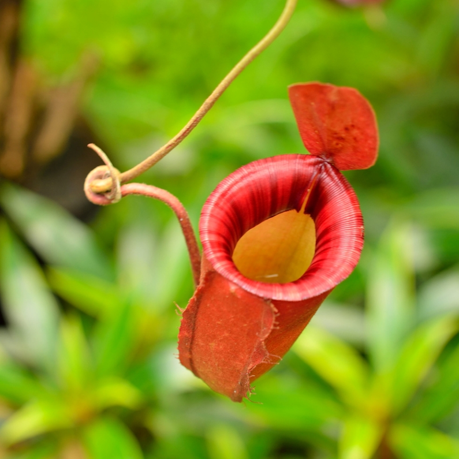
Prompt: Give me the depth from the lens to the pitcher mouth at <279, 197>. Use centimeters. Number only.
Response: 24.4

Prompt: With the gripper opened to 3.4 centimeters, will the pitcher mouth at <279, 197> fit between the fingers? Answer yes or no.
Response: No.

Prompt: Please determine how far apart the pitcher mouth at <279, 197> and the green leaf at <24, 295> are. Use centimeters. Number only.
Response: 36.4

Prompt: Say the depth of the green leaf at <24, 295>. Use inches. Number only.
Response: 21.9

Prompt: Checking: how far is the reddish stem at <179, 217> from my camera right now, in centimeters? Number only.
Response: 22.8

